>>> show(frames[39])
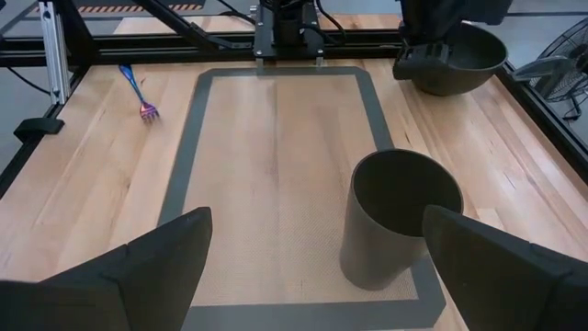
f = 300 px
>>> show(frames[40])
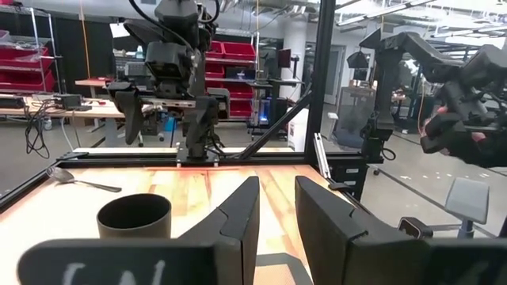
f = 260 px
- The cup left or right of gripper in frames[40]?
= left
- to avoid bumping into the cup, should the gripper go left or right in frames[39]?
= left
